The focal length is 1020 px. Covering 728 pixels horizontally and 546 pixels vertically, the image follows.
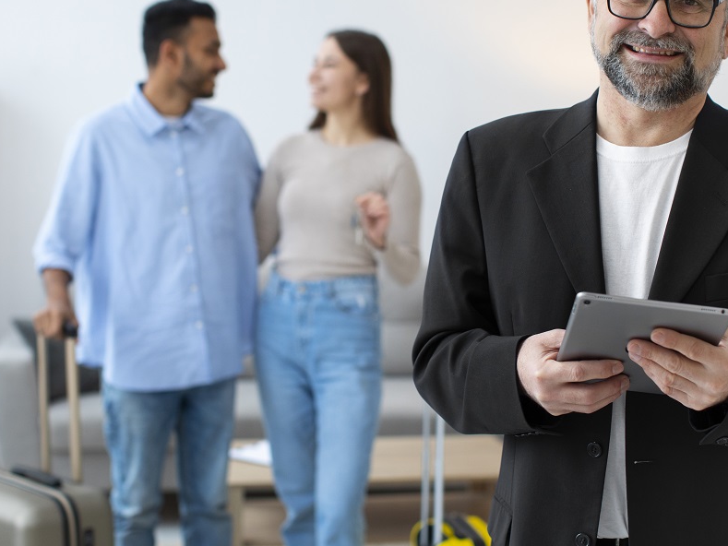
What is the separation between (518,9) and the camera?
423 cm

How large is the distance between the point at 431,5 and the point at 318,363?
2593 millimetres

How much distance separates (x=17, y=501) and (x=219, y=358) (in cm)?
54

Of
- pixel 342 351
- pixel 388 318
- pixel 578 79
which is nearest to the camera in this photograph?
pixel 342 351

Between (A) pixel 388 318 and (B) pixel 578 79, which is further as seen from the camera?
(A) pixel 388 318

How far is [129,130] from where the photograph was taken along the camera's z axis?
2418 millimetres

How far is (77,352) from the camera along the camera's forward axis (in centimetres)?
254

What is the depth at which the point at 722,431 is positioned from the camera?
3.22ft

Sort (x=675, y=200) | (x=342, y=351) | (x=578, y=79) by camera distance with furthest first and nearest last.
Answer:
(x=578, y=79) → (x=342, y=351) → (x=675, y=200)

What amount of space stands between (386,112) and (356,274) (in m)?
0.42

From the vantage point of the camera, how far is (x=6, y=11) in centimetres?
447

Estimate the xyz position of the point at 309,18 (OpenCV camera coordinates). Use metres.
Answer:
(-0.24, -1.14, 4.52)

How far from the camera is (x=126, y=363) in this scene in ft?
7.75

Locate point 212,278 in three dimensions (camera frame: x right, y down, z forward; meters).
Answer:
(-0.36, 0.01, 2.42)

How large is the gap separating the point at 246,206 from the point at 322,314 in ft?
1.19

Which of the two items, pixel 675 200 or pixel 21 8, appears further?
pixel 21 8

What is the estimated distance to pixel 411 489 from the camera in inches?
161

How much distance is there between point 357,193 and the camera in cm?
240

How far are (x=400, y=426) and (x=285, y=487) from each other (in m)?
1.40

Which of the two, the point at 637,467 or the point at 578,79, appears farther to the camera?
the point at 578,79

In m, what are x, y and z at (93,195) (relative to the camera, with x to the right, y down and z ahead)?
(-0.64, -0.18, 2.41)

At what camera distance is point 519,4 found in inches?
167

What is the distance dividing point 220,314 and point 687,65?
157 centimetres
